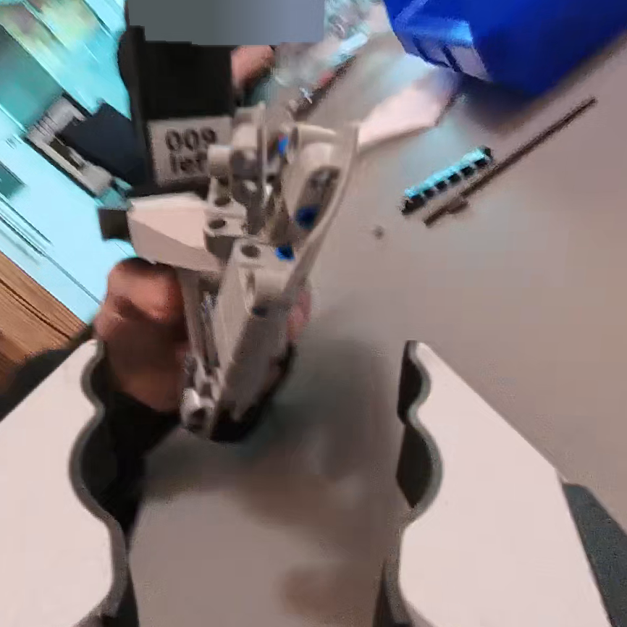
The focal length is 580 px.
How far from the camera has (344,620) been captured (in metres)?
0.176

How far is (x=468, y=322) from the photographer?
25.2 centimetres

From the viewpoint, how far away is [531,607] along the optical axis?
0.226ft

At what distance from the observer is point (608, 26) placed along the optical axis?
351 mm

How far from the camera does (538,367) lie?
207 millimetres

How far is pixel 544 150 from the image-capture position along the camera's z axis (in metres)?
0.317

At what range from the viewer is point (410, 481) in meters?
0.104

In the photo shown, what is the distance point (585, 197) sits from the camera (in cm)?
26.4
